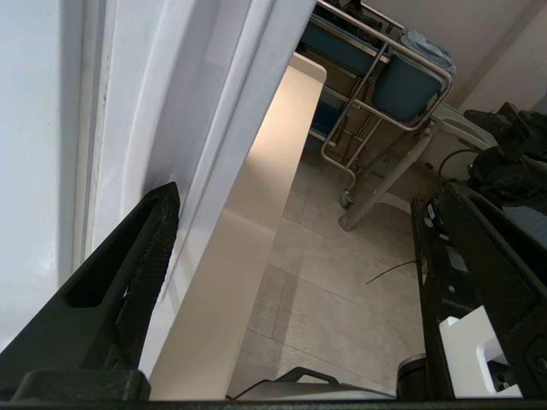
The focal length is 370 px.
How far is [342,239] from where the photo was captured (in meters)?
2.096

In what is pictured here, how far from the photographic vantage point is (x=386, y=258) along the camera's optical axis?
218.5 centimetres

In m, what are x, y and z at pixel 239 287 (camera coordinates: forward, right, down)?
(0.395, -0.037, 0.088)

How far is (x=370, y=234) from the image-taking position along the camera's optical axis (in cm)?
225.7

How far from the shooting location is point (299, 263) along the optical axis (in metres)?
1.829

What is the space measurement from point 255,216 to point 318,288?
1.381m

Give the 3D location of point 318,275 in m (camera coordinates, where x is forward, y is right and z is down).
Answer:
(1.838, 0.222, 0.348)

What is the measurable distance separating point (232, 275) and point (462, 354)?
1.120 feet

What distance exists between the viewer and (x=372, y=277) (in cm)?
202.2

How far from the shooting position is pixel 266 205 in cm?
50.2

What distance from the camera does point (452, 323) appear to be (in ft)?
1.804

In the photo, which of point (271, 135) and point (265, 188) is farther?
point (271, 135)

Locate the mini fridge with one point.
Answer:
[0, 171]

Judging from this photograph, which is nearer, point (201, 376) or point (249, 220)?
point (201, 376)

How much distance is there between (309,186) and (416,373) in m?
1.709

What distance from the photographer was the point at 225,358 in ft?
1.101

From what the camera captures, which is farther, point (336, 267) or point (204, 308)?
point (336, 267)

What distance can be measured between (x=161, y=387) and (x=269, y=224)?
237 millimetres
